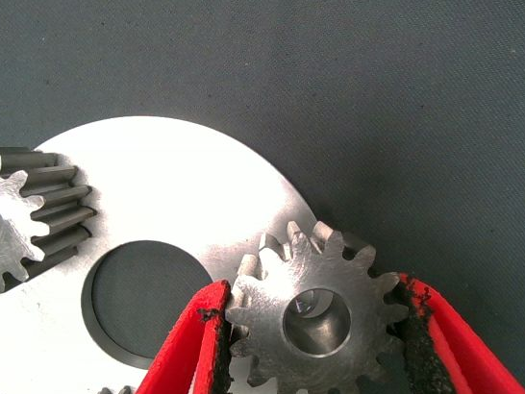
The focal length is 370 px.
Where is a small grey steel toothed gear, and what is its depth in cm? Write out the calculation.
Pixel: (329, 336)
Edge pixels: (236, 282), (382, 352)
Size in the image = √((382 - 236)² + (352 - 282)²) = 162 px
True size ≈ 3.6 cm
Distance = focal length · true size / size in the image = 370 · 3.6 / 162 = 8.2 cm
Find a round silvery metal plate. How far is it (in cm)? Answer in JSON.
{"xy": [173, 183], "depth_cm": 12.9}
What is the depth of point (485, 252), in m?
0.142
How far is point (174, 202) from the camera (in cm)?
12.9
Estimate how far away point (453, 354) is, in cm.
7.2
